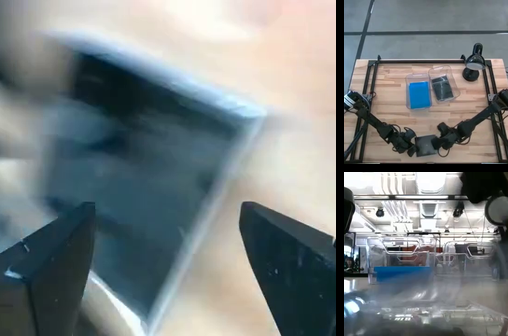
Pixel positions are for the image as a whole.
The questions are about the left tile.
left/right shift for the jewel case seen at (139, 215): left by 0.6 in
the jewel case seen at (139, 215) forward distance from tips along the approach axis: 2.5 in
